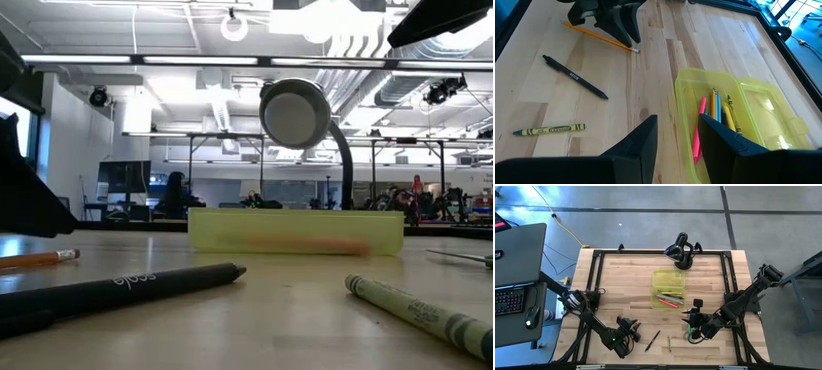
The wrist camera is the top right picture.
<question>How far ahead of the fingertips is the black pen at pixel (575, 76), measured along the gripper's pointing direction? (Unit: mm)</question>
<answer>191mm</answer>
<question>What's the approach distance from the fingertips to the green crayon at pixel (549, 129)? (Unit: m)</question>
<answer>0.110m</answer>
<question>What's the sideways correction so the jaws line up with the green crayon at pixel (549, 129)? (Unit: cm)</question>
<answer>17.5cm to the left</answer>
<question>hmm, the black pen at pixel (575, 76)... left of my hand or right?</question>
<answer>left</answer>
